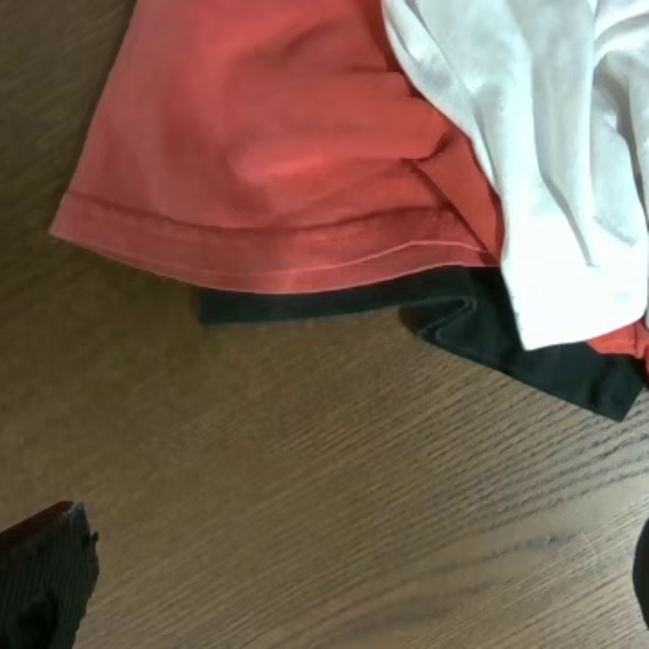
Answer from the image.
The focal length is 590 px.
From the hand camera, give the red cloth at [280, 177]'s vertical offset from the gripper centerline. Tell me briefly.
Roughly 3.4cm up.

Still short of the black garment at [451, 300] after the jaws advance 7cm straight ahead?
yes

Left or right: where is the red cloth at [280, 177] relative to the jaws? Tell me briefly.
Looks like left.

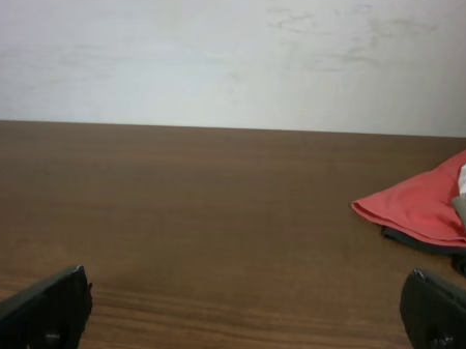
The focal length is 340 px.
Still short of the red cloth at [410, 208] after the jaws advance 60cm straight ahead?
no

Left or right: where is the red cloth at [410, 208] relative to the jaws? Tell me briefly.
Looks like right.

